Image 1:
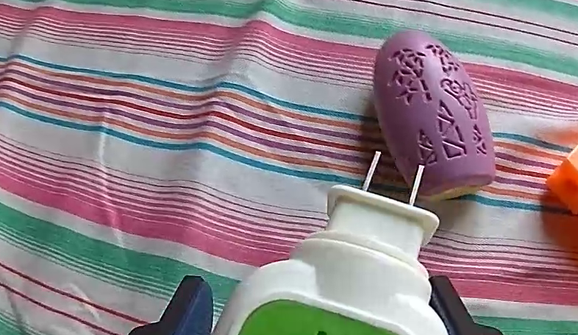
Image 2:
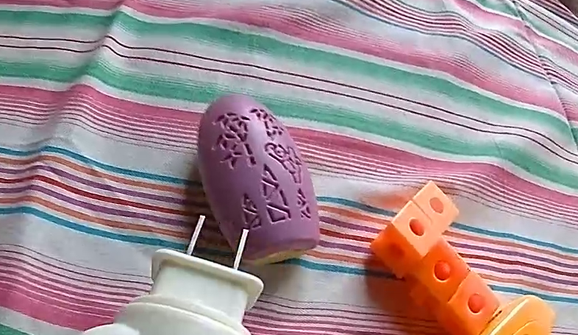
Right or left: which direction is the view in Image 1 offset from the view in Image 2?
left

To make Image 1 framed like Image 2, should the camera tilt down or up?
up

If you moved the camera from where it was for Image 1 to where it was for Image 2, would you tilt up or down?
up

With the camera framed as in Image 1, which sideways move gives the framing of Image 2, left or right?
right

